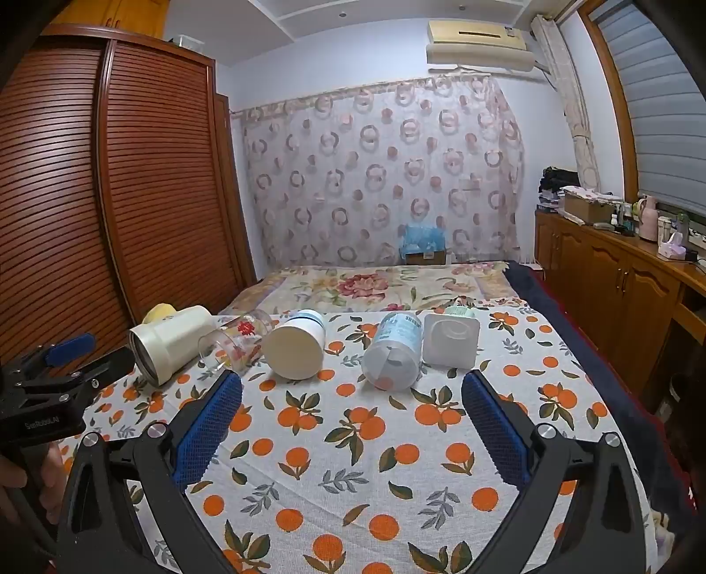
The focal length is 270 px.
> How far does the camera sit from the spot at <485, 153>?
Roughly 1.69 meters.
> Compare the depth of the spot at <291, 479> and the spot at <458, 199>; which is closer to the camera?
The spot at <291, 479>.
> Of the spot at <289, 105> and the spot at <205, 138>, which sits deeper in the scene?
The spot at <289, 105>.
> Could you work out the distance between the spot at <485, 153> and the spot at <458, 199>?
Roughly 0.44 meters.
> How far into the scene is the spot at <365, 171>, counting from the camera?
Roughly 1.98 meters.
